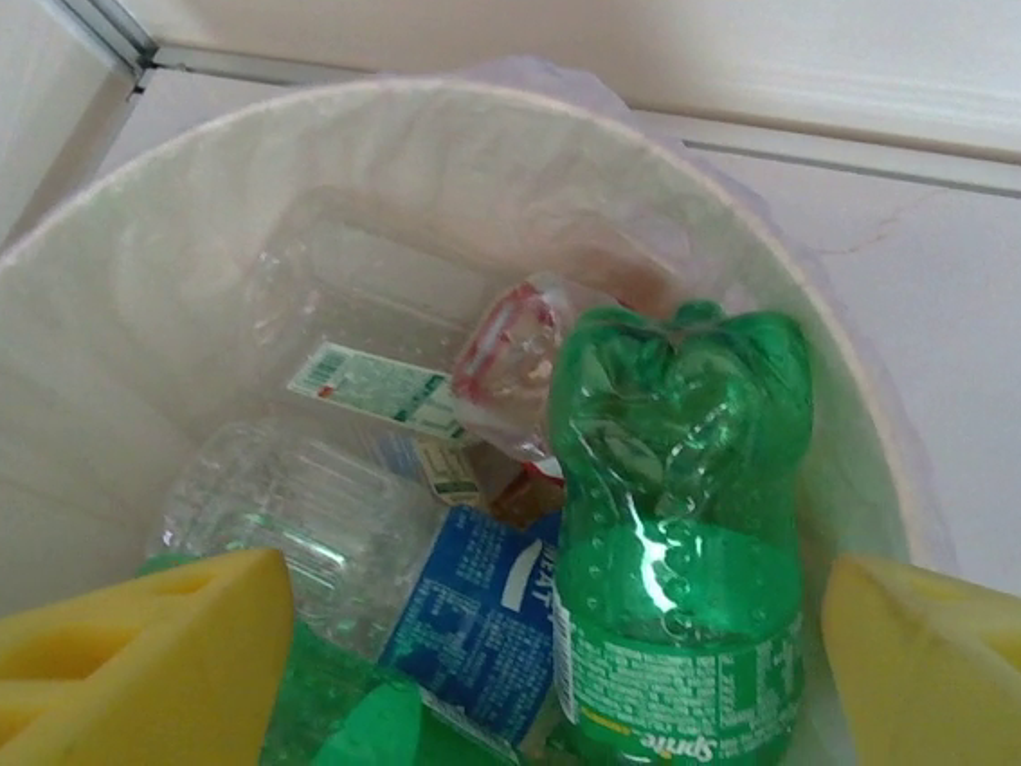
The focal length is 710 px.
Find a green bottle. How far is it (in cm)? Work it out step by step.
Pixel: (681, 512)
Endpoints: (560, 533), (796, 533)
Size in the image = 796 - 560 = 236 px
Physical size ≈ 5.4 cm
Depth = focal length × physical size / size in the image = 710 × 5.4 / 236 = 16.2 cm
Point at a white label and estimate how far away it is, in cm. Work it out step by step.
Pixel: (364, 384)
Endpoints: (373, 416), (388, 359)
Size in the image = √((388 - 373)² + (416 - 359)²) = 59 px
Physical size ≈ 2.1 cm
Depth = focal length × physical size / size in the image = 710 × 2.1 / 59 = 25.3 cm
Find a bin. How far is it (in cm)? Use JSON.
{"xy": [193, 262], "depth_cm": 23.1}
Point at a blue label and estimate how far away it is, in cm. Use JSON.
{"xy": [472, 613], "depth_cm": 20.0}
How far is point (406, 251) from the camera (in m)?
0.270
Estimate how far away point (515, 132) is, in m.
0.202
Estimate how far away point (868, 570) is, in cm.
8.4
